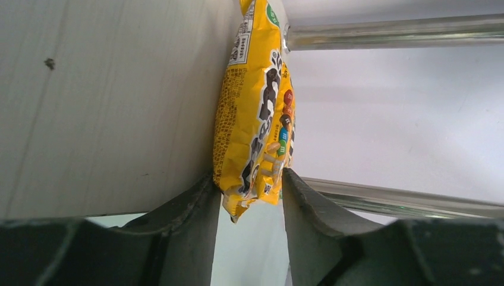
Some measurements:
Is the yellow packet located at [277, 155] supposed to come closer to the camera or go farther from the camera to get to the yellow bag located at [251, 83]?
closer
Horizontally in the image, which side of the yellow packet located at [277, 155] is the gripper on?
left
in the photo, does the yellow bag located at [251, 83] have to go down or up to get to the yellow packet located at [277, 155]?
down
